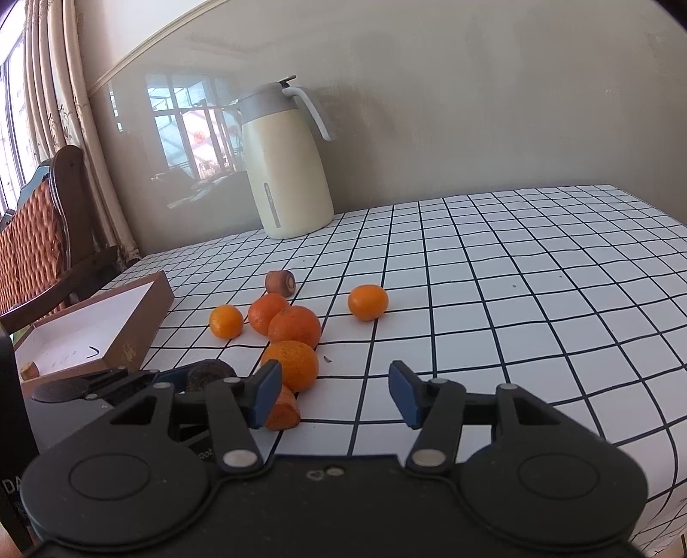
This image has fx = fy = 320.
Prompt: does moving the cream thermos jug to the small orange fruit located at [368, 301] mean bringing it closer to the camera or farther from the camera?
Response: Closer.

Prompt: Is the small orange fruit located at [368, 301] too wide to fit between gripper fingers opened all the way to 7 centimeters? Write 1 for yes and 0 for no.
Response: 0

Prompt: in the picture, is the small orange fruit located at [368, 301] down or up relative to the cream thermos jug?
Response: Down.

